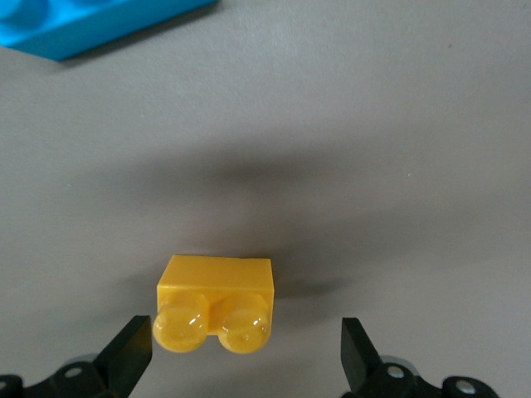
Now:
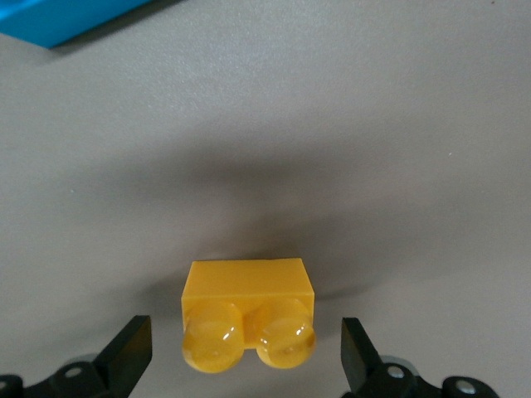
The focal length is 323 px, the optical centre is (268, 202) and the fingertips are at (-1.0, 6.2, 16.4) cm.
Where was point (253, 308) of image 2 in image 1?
[219, 299]
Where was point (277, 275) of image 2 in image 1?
[245, 272]
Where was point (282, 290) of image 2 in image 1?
[247, 285]
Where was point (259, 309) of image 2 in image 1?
[224, 301]
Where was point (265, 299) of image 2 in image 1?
[231, 292]
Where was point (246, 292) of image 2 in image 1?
[215, 285]
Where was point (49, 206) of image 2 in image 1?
[48, 197]
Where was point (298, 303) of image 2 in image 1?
[259, 298]
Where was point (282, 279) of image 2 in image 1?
[248, 276]
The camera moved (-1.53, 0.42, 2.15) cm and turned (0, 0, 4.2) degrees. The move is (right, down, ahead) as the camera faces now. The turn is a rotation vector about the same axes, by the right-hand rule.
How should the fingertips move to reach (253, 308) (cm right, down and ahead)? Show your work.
In image 1: (219, 299)
Lens distortion: small
With the camera's turn undone = (219, 299) rotated by (0, 0, -4.2) degrees = (226, 302)
Shift in x = 226 - 253 = -27 px
Pixels from centre = 226 - 268 = -42 px
Depth = (focal length * move right - pixels from centre * move ahead) / shift = (323 * (-1.53) - (-42) * 2.15) / (-27) = (-494.19 - (-90.3)) / (-27) = -403.89 / (-27) = 15.0 cm
Right of the camera = (x - centre x) * depth / focal length = (253 - 268) * 15.0 / 323 = -0.7 cm
Down from the camera = (y - centre y) * depth / focal length = (308 - 202) * 15.0 / 323 = 4.9 cm
From the fingertips = (right, down, depth) - fingertips = (-0.7, 4.9, 15.0) - (-1.0, 6.2, 16.4) = (0.3, -1.3, -1.4) cm
Between the fingers? maybe
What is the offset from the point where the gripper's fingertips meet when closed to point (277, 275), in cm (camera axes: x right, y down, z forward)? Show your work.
In image 1: (245, 272)
Lens distortion: small
With the camera's turn undone = (245, 272) rotated by (0, 0, -4.2) degrees = (250, 273)
Shift in x = 250 - 277 = -27 px
Pixels from centre = 250 - 268 = -18 px
Depth = (focal length * move right - pixels from centre * move ahead) / shift = (323 * (-1.53) - (-18) * 2.15) / (-27) = (-494.19 - (-38.7)) / (-27) = -455.49 / (-27) = 16.9 cm
Right of the camera = (x - centre x) * depth / focal length = (277 - 268) * 16.9 / 323 = 0.5 cm
Down from the camera = (y - centre y) * depth / focal length = (275 - 202) * 16.9 / 323 = 3.8 cm
From the fingertips = (right, down, depth) - fingertips = (0.5, 3.8, 16.9) - (-1.0, 6.2, 16.4) = (1.5, -2.4, 0.5) cm
Between the fingers? no
